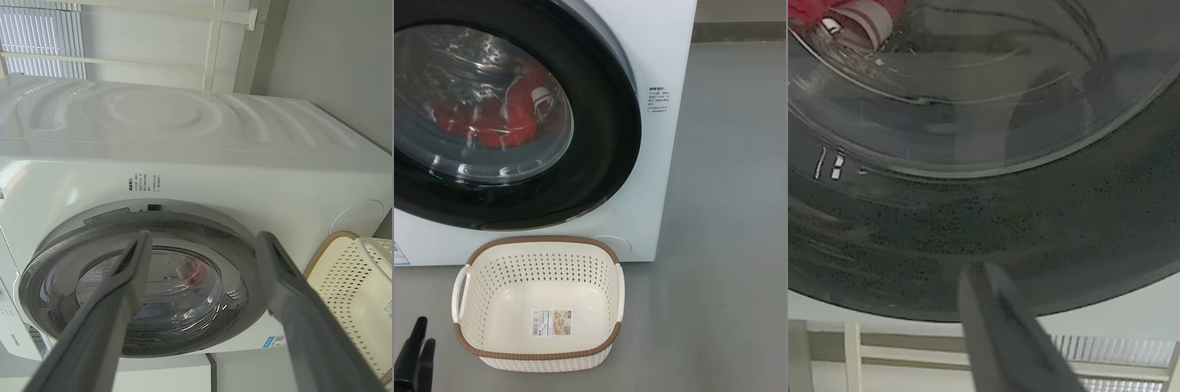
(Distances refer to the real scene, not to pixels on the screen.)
- point-to-point distance the spot at (818, 38)–the spot at (1055, 178): 7.6 inches
- point-to-point distance the spot at (878, 76)–the spot at (1071, 95): 5.2 inches
- the spot at (818, 38) range from camera: 18.1 inches
- straight-line distance the spot at (991, 43) to the spot at (902, 64): 2.6 inches
- depth of the spot at (921, 54): 18.8 inches
- sensor-to-spot at (991, 43) distance: 18.4 inches
- distance from camera to the spot at (1071, 95): 17.3 inches
